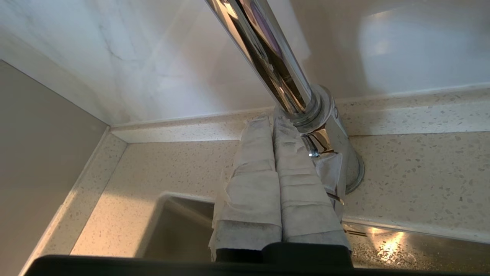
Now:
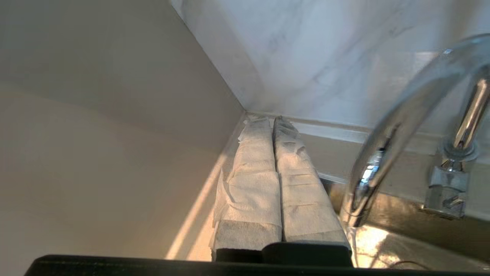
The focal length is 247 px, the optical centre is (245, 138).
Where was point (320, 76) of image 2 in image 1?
[118, 51]
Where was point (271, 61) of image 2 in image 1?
[57, 47]
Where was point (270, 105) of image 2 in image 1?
[121, 113]
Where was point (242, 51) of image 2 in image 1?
[19, 41]
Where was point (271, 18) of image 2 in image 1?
out of view
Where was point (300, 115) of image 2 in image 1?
[157, 118]
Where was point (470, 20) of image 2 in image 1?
out of view
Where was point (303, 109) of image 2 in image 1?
[151, 108]
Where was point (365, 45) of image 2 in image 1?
out of view
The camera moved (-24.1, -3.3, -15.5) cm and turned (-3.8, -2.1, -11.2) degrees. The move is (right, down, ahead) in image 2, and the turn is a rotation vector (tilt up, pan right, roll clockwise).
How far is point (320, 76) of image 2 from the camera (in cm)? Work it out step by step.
Same point in image 1: (118, 51)
Lens distortion: small
Corrected for the turn = (118, 51) rotated by (3.8, 2.1, 11.2) degrees = (147, 11)
Shift in x = 147 − 320 = -173 px
Pixels from centre = 147 − 245 = -98 px
Depth = (focal length × move right − pixels from centre × move ahead) / shift = (247 × (-24.1) − (-98) × (-15.5)) / (-173) = (-5952.7 − 1519) / (-173) = -7471.7 / (-173) = 43.2 cm
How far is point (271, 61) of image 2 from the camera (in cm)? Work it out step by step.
Same point in image 1: (57, 47)
Lens distortion: small
Corrected for the turn = (57, 47) rotated by (3.8, 2.1, 11.2) degrees = (88, -4)
Shift in x = 88 − 271 = -183 px
Pixels from centre = 88 − 245 = -157 px
Depth = (focal length × move right − pixels from centre × move ahead) / shift = (247 × (-24.1) − (-157) × (-15.5)) / (-183) = (-5952.7 − 2433.5) / (-183) = -8386.2 / (-183) = 45.8 cm
